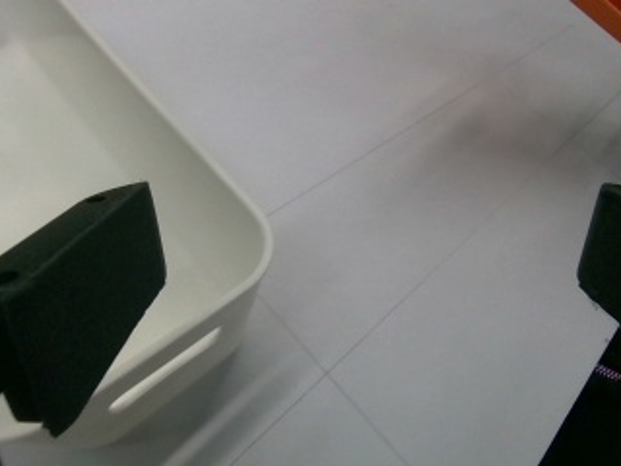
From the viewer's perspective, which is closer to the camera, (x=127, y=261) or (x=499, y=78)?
(x=127, y=261)

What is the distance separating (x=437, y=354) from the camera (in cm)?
22.9

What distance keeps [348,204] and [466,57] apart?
8.90 inches

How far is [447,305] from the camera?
0.809 ft

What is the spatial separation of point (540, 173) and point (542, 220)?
48 millimetres

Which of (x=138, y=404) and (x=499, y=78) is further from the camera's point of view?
(x=499, y=78)

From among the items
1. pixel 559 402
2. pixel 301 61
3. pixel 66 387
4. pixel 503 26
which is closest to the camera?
pixel 66 387

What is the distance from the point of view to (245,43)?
1.107 feet

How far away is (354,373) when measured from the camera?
0.708 feet

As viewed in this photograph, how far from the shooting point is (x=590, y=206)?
1.035 feet

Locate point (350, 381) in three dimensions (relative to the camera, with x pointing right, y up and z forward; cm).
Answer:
(2.1, -7.6, 21.3)

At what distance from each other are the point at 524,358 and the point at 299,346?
133 mm

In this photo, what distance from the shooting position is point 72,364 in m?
0.066

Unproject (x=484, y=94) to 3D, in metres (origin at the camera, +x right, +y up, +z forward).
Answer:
(0.155, 0.124, 0.363)

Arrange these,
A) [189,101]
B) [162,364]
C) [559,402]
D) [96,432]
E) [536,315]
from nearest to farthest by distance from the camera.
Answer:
[162,364] → [96,432] → [559,402] → [536,315] → [189,101]

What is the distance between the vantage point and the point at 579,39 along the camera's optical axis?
45.2cm

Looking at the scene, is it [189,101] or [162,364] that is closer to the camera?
[162,364]

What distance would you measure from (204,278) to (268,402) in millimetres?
71

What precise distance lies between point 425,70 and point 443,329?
0.238m

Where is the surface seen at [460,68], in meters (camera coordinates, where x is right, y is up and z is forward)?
(0.139, 0.151, 0.376)

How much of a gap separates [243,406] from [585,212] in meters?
0.286

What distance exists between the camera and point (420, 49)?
14.96 inches

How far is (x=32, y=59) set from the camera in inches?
11.28
